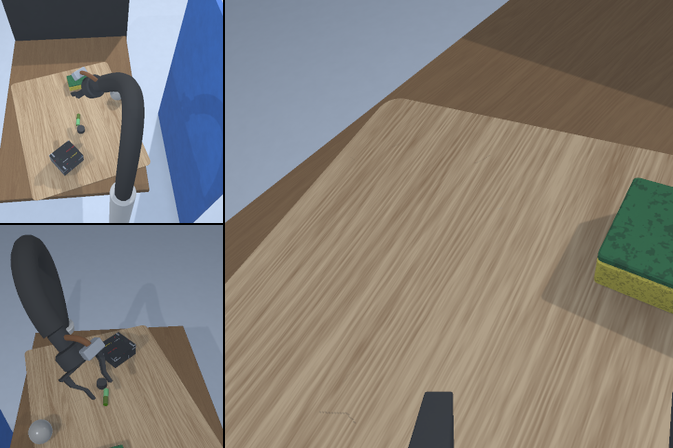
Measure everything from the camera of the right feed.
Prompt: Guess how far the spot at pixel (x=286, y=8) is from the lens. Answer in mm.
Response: It's about 2381 mm away.

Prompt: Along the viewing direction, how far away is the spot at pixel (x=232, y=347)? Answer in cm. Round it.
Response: That's 27 cm.

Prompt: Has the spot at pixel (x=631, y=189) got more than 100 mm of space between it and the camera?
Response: yes

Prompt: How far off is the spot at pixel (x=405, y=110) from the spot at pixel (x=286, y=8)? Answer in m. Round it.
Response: 2.49 m

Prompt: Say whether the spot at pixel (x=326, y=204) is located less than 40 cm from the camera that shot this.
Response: yes

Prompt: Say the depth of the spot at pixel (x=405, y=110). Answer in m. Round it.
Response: I'd say 0.37 m.

